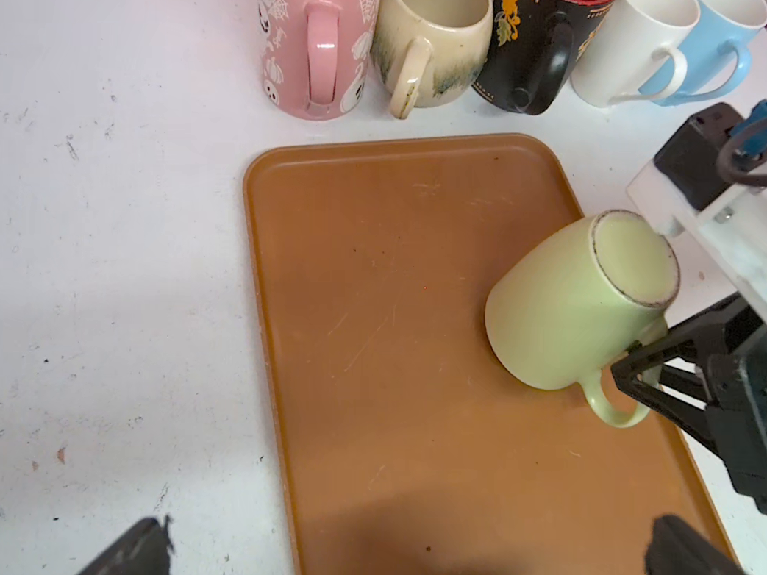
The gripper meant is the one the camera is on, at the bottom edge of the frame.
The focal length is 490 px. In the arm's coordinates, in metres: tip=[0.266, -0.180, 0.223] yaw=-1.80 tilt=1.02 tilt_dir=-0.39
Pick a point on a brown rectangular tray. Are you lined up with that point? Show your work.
Brown rectangular tray: at (464, 476)
Spot straight below the gripper: (309, 574)
Gap right in the image ≈ 0.091 m
Gap up in the image ≈ 0.049 m
Image right, in the arm's axes = (cos(yaw), sin(yaw)) = (cos(-1.80), sin(-1.80)) = (-0.227, -0.974)
Image up, in the arm's axes = (-sin(yaw), cos(yaw)) = (0.974, -0.227)
Move = gap right · image right + gap up · image up = 0.091 · (-0.227, -0.974) + 0.049 · (0.974, -0.227) = (0.027, -0.100) m
Target = tip + move = (0.266, -0.180) + (0.027, -0.100) = (0.293, -0.280) m
Length of the move = √(0.027² + (-0.100)²) = 0.104 m
Lined up (within 0.02 m)? 0.104 ≥ 0.02, so no
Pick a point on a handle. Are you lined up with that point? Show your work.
Handle: at (420, 50)
Spot straight below the gripper: (309, 574)
Gap right in the image ≈ 0.046 m
Gap up in the image ≈ 0.310 m
Image right, in the arm's axes = (cos(yaw), sin(yaw)) = (cos(-1.80), sin(-1.80)) = (-0.227, -0.974)
Image up, in the arm's axes = (-sin(yaw), cos(yaw)) = (0.974, -0.227)
Move = gap right · image right + gap up · image up = 0.046 · (-0.227, -0.974) + 0.310 · (0.974, -0.227) = (0.291, -0.115) m
Target = tip + move = (0.266, -0.180) + (0.291, -0.115) = (0.557, -0.295) m
Length of the move = √(0.291² + (-0.115)²) = 0.313 m
Lined up (within 0.02 m)? 0.313 ≥ 0.02, so no
